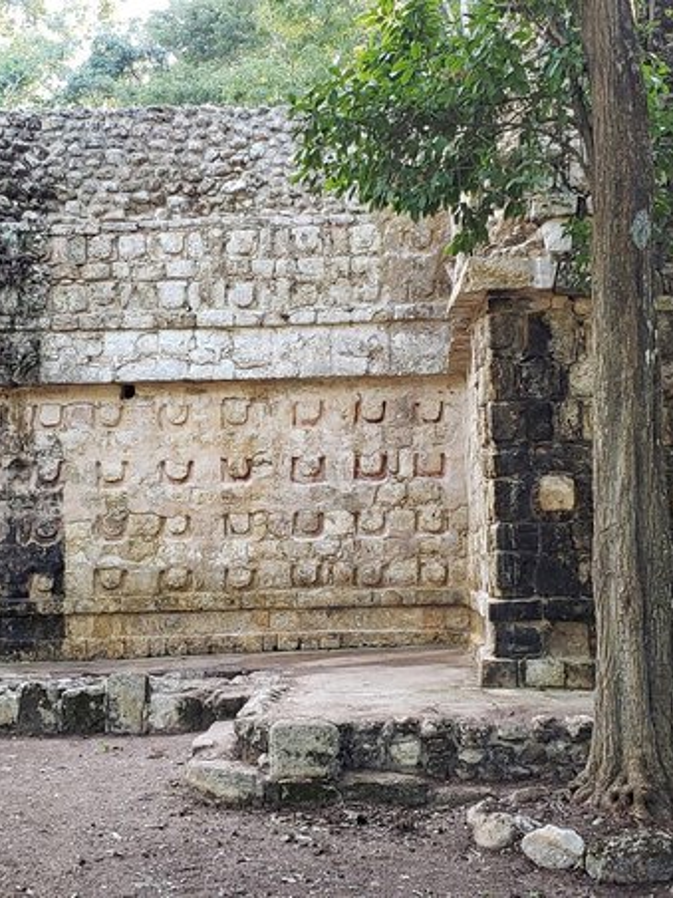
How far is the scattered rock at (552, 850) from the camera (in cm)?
494.1
